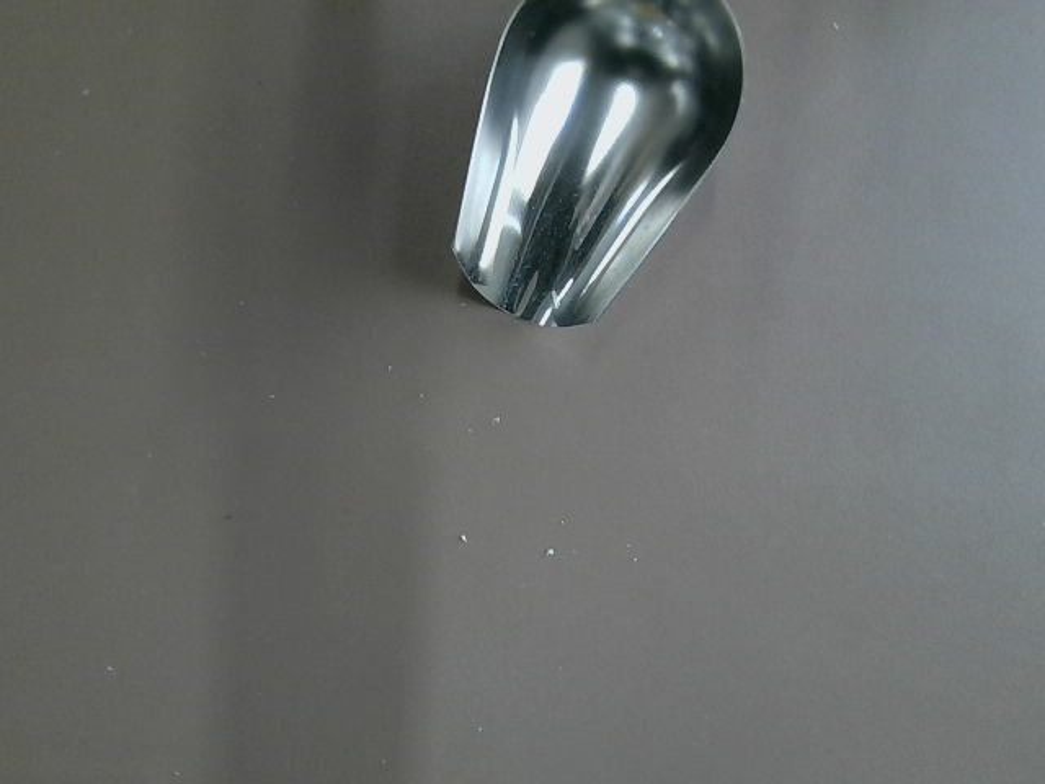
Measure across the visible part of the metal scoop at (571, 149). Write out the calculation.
Physical span ≈ 9.3 cm
Edges: (479, 129), (700, 177)
Span in the image = √((700 − 479)² + (177 − 129)²) = 226 px
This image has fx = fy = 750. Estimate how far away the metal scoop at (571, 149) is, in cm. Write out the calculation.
Depth = focal length × physical span / span in the image = 750 × 9.3 / 226 = 30.9 cm
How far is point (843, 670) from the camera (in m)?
0.343
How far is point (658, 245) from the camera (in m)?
0.336
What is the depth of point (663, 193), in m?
0.314
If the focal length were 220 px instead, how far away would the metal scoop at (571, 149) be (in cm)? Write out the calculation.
Depth = focal length × physical span / span in the image = 220 × 9.3 / 226 = 9.1 cm
